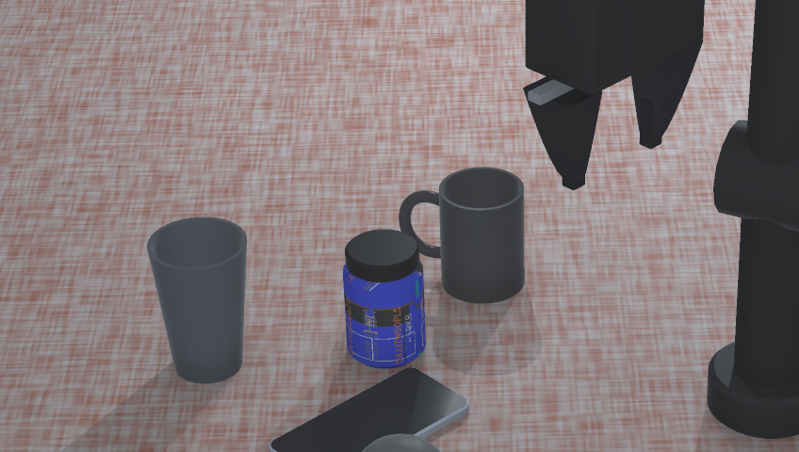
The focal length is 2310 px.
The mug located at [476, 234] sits 6ft from the camera.
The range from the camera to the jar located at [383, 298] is 6ft.
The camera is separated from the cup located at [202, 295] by 6ft.
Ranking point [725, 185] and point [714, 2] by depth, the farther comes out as point [714, 2].
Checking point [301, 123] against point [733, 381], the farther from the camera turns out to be point [301, 123].
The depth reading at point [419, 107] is 7ft.
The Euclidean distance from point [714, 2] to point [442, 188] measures 2ft.
